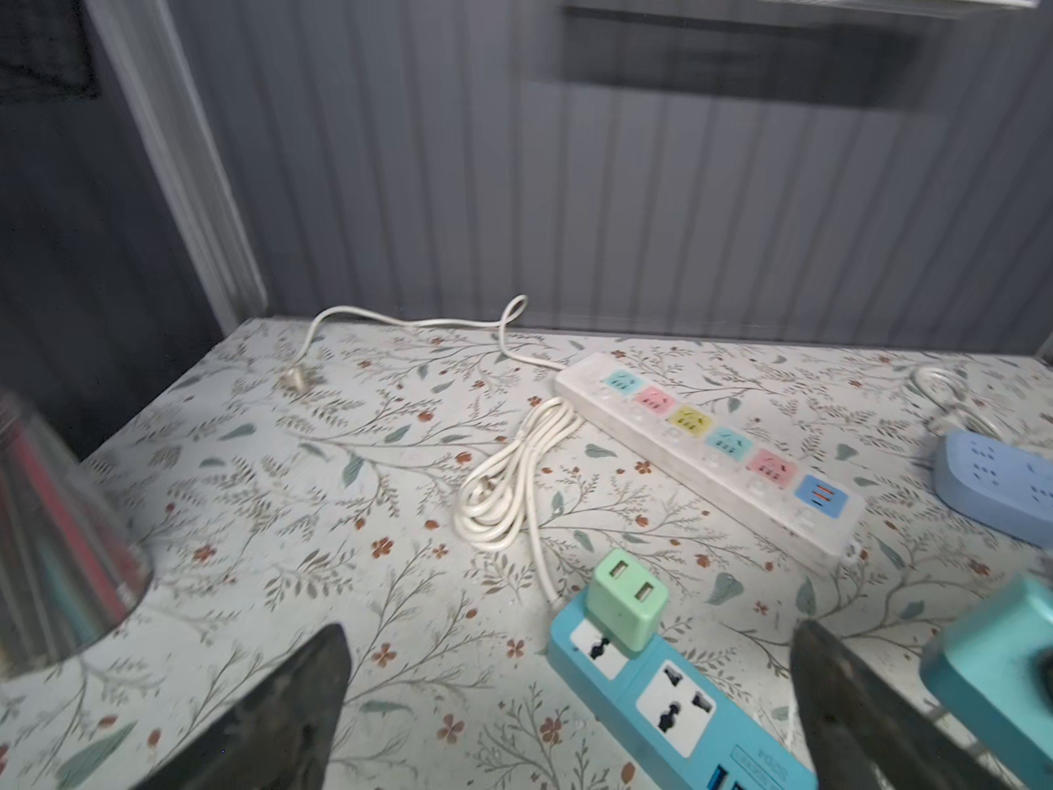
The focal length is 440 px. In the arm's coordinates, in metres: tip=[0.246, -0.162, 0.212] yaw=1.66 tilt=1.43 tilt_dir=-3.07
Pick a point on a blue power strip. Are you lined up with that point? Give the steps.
Blue power strip: at (697, 744)
Spot straight below the gripper: below the image
Error right in the image ≈ 0.081 m
Error up in the image ≈ 0.044 m
Image right, in the arm's axes = (cos(yaw), sin(yaw)) = (cos(1.66), sin(1.66)) = (-0.089, 0.996)
Image up, in the arm's axes = (-sin(yaw), cos(yaw)) = (-0.996, -0.089)
Move = error right × image right + error up × image up = 0.081 × (-0.089, 0.996) + 0.044 × (-0.996, -0.089) = (-0.051, 0.077) m
New position = tip + move = (0.246, -0.162) + (-0.051, 0.077) = (0.195, -0.085) m
Length of the move = √((-0.051)² + 0.077²) = 0.092 m
Lined up (within 0.02 m)? 0.092 ≥ 0.02, so no
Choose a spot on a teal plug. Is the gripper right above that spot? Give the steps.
Teal plug: at (627, 596)
Spot straight below the gripper: below the image
Error right in the image ≈ 0.043 m
Error up in the image ≈ 0.093 m
Image right, in the arm's axes = (cos(yaw), sin(yaw)) = (cos(1.66), sin(1.66)) = (-0.089, 0.996)
Image up, in the arm's axes = (-sin(yaw), cos(yaw)) = (-0.996, -0.089)
Move = error right × image right + error up × image up = 0.043 × (-0.089, 0.996) + 0.093 × (-0.996, -0.089) = (-0.096, 0.035) m
New position = tip + move = (0.246, -0.162) + (-0.096, 0.035) = (0.150, -0.127) m
Length of the move = √((-0.096)² + 0.035²) = 0.102 m
Lined up (within 0.02 m)? 0.102 ≥ 0.02, so no
